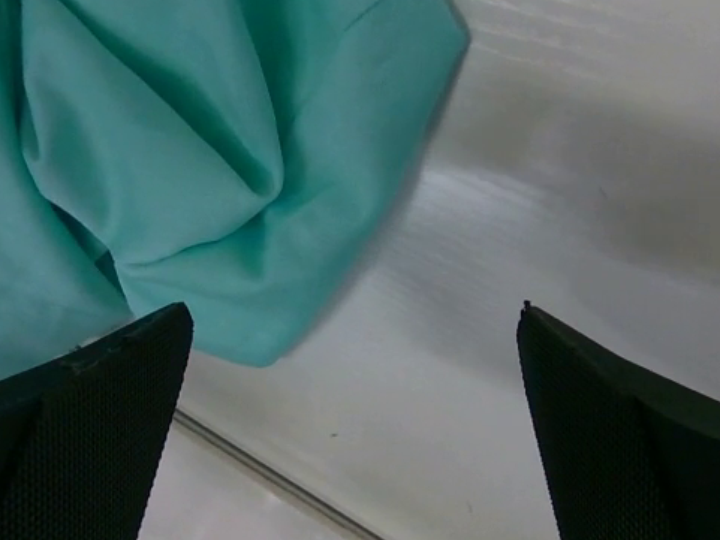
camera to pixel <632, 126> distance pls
roughly 14.3 cm
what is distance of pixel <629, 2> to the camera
roughly 13.1 cm
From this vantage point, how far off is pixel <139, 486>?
roughly 12.2 cm
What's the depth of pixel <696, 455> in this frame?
roughly 6.7 cm
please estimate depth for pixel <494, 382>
roughly 20.6 cm
